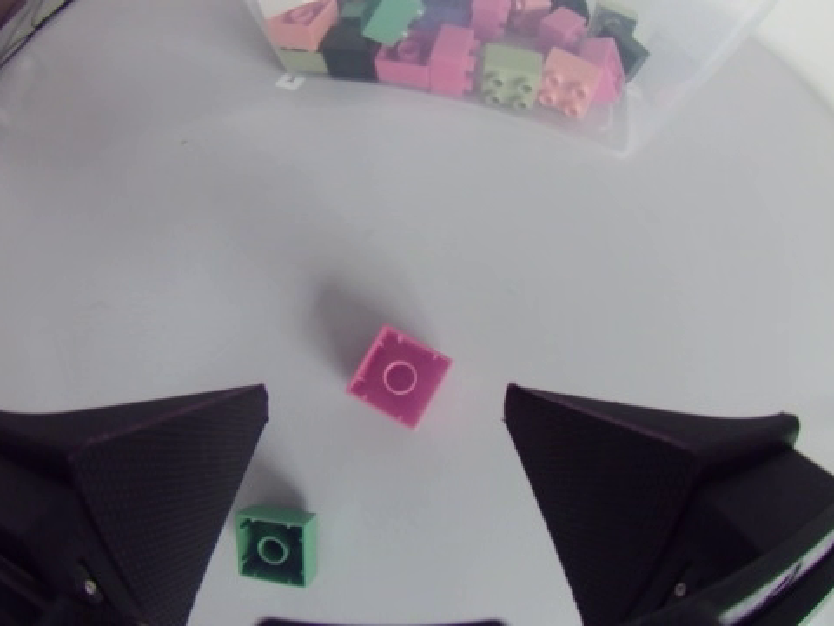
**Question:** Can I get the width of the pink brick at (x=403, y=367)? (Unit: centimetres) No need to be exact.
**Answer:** 3 cm.

